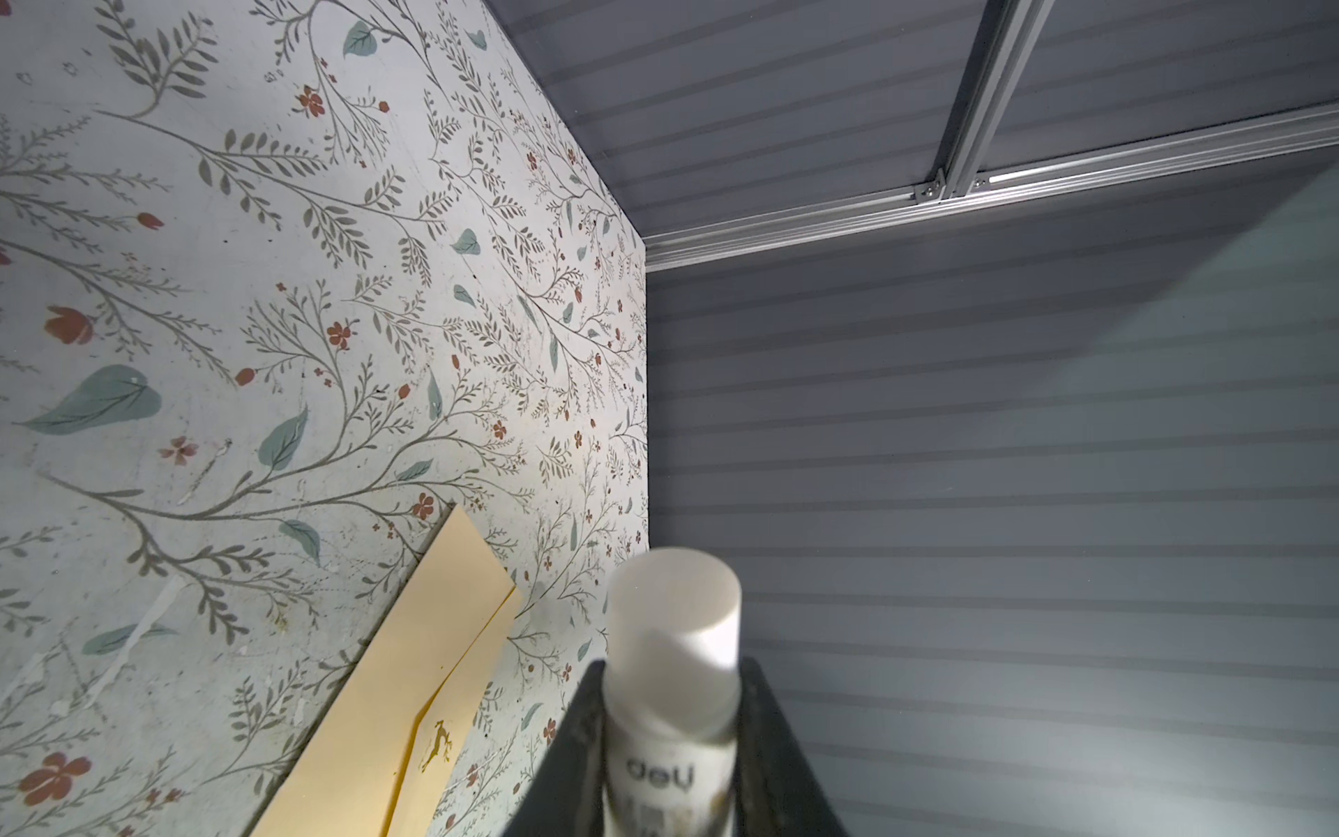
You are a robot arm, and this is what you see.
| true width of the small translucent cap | 2.1 cm |
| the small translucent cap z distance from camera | 7.3 cm |
